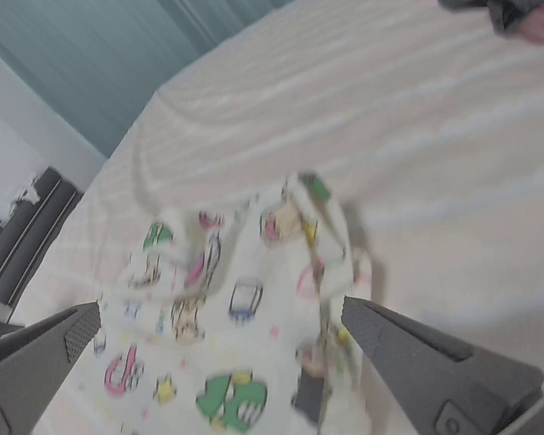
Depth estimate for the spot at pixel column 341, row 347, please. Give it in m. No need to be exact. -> 0.16 m
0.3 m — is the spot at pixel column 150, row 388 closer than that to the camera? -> Yes
